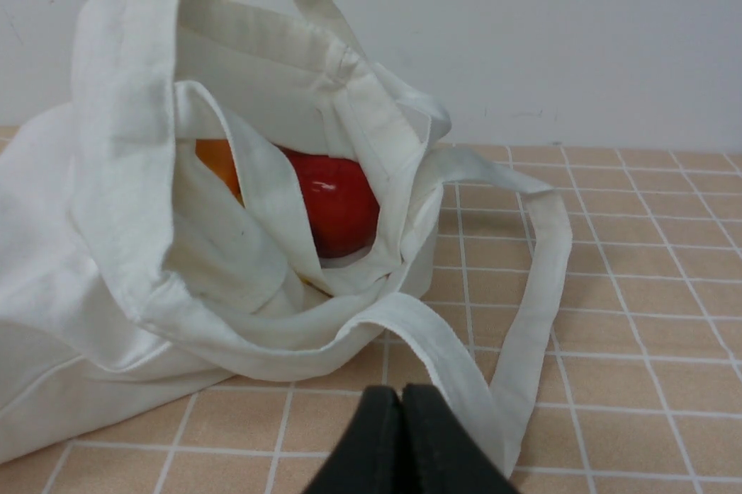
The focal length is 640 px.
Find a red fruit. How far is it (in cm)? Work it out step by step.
Position in the image: (336, 202)
Opposite edges: (321, 155), (356, 250)
Apparent span = √((356 - 321)² + (250 - 155)²) = 101 px
True span ≈ 6.4 cm
Depth = focal length × true span / apparent span = 640 × 6.4 / 101 = 40.6 cm
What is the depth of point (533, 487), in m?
0.301
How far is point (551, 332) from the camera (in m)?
0.392
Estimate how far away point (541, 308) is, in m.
0.400
